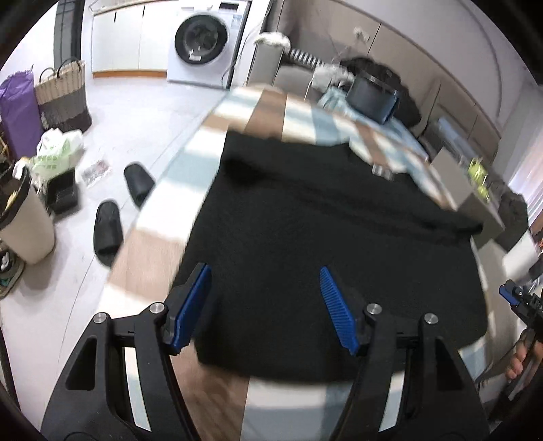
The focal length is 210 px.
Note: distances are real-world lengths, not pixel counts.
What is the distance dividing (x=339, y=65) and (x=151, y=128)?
75.20 inches

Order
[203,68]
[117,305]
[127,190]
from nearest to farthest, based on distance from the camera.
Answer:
[117,305], [127,190], [203,68]

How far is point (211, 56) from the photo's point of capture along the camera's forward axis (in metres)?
1.538

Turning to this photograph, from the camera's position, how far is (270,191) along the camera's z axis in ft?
0.778

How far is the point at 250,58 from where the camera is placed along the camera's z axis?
5.374 ft

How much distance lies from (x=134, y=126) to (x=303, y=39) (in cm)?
208.1

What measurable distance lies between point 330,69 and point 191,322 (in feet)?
6.503

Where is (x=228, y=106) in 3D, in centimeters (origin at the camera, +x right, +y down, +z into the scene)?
(-8.1, -24.9, 43.4)

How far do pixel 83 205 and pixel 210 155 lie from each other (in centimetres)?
85.7

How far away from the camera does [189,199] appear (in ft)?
0.790

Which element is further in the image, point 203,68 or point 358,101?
point 203,68

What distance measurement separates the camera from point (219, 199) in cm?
22.1

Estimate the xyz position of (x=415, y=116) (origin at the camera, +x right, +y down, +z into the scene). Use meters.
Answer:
(1.522, -0.980, 1.527)

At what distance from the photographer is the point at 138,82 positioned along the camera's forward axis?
1.687 metres

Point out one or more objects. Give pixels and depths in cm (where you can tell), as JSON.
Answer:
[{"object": "black knitted garment", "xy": [325, 233], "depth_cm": 22.2}, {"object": "woven basket", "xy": [62, 94]}, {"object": "beige bin", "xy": [24, 224]}, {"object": "dark box", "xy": [371, 96], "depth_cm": 108.4}, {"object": "checked table", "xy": [149, 268], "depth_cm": 17.6}]

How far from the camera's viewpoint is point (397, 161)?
1.674 ft

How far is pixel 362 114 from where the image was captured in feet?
3.899

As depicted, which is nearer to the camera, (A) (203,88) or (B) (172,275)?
(B) (172,275)
